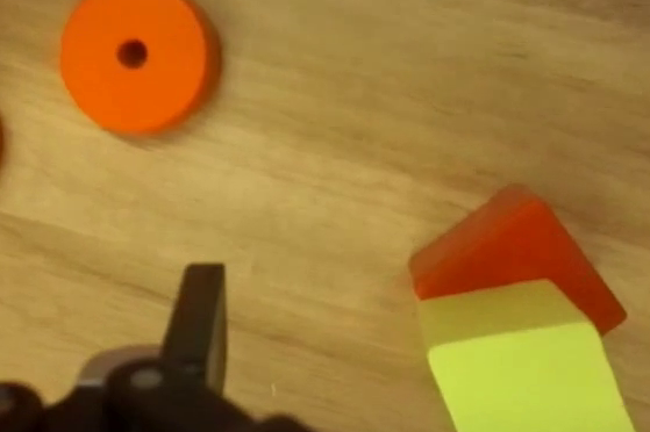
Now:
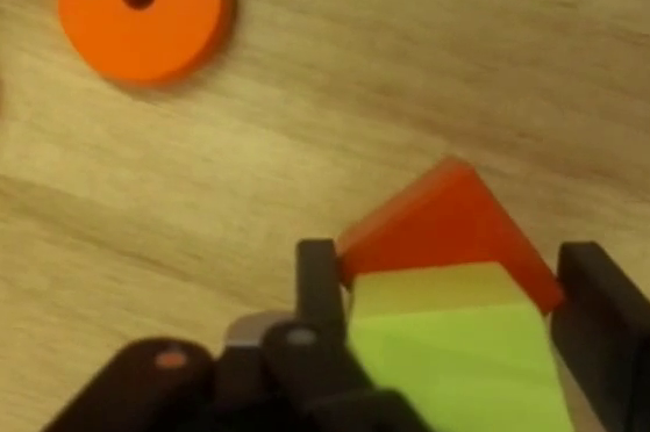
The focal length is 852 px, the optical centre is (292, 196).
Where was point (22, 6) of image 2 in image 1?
[28, 64]
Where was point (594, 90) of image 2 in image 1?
[545, 131]
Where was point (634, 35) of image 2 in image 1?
[579, 82]
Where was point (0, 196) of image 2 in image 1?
[12, 235]
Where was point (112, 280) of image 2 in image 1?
[114, 309]
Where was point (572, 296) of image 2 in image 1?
on the gripper
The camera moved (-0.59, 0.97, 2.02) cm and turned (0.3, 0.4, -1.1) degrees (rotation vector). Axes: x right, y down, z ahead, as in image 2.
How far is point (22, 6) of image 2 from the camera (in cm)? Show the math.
Same point in image 1: (28, 64)
Lens distortion: small
Corrected for the turn = (28, 64) rotated by (-0.3, -0.4, 1.1) degrees = (24, 63)
Parallax in y = 63 - 6 = 57 px
Pixels from centre = 63 - 196 = -133 px
Depth = (focal length * move down - pixels from centre * move ahead) / parallax = (852 * 0.97 - (-133) * 2.02) / 57 = (826.44 - (-268.66)) / 57 = 1095.1 / 57 = 19.2 cm
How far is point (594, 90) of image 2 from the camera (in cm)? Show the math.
Same point in image 1: (545, 131)
Lens distortion: small
Corrected for the turn = (545, 131) rotated by (-0.3, -0.4, 1.1) degrees = (540, 140)
Parallax in x = 540 - 594 = -54 px
Pixels from centre = 540 - 292 = 248 px
Depth = (focal length * move right - pixels from centre * move ahead) / parallax = (852 * (-0.59) - 248 * 2.02) / (-54) = (-502.68 - 500.96) / (-54) = -1003.64 / (-54) = 18.6 cm
